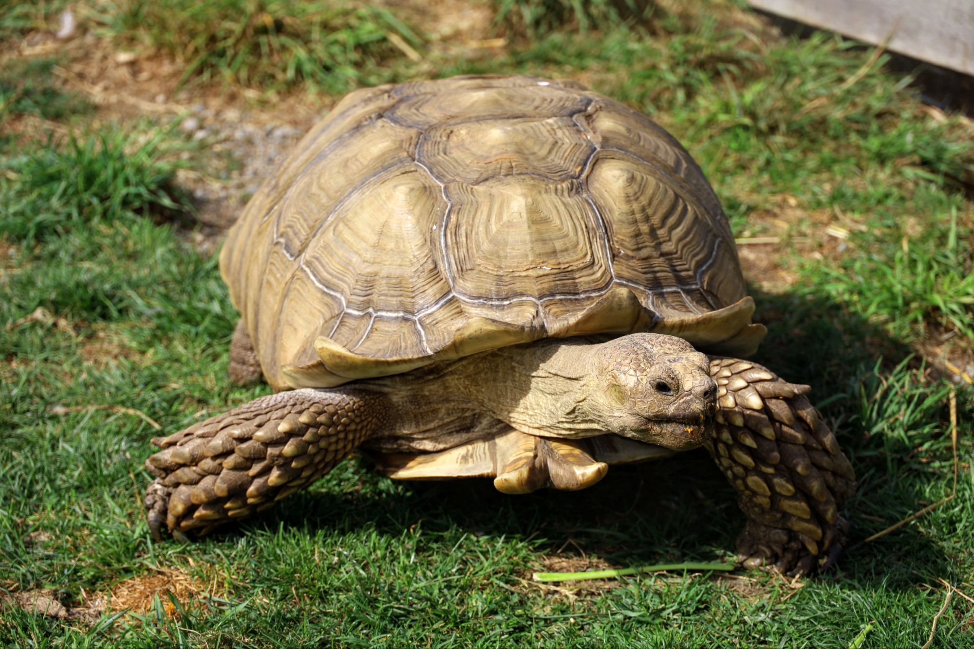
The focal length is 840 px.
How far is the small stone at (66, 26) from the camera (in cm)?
587.5
